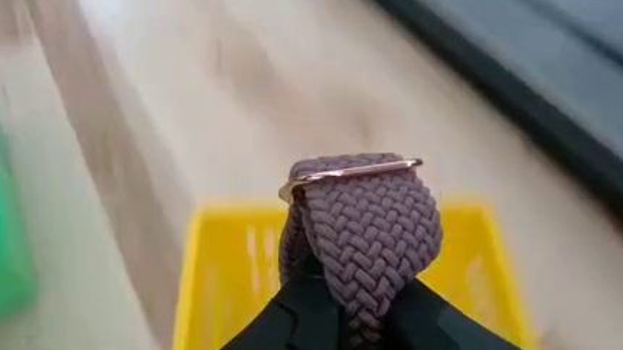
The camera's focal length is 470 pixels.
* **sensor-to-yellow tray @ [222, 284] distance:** 18 cm
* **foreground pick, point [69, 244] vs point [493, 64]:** point [69, 244]
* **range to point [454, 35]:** 31 cm
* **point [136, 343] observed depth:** 20 cm
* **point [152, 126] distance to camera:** 28 cm
